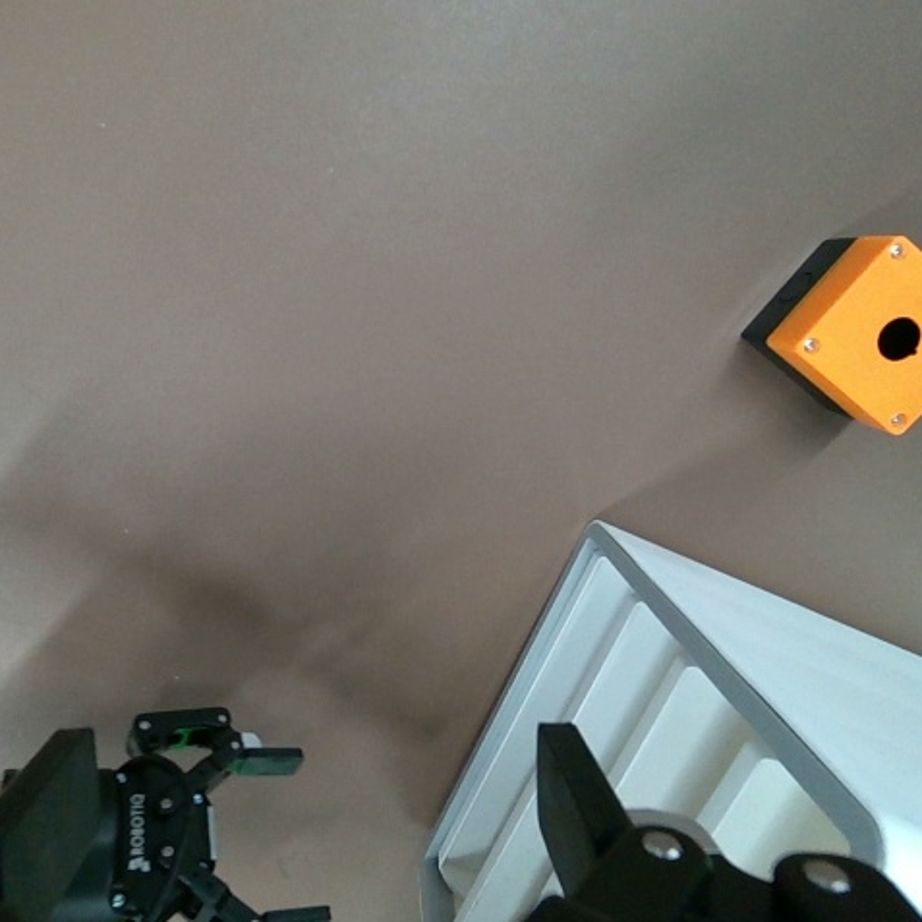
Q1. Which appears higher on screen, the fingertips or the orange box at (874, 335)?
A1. The orange box at (874, 335)

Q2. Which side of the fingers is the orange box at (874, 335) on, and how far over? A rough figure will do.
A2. Right 11 inches

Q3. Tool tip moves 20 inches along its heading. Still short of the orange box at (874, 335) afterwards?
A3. No

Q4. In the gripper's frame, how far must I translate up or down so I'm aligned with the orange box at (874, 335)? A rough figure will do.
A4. Up 4 inches

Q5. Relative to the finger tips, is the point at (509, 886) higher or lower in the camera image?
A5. Lower

